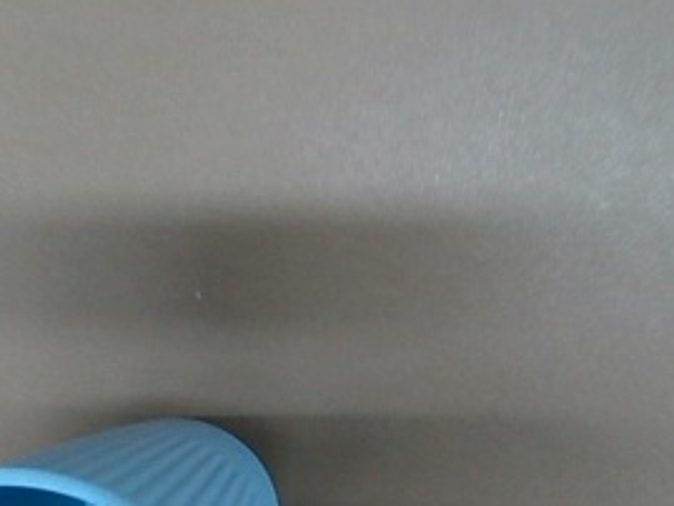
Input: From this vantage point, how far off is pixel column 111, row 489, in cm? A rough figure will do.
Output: It's about 17 cm away.
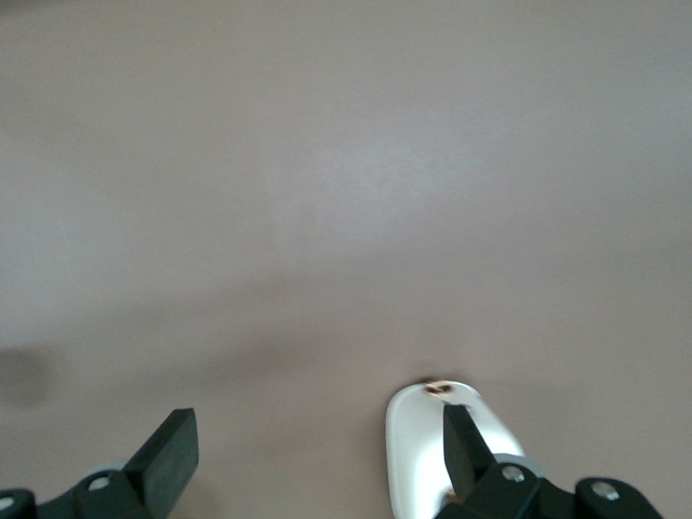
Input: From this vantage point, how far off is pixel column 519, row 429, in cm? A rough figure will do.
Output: It's about 63 cm away.
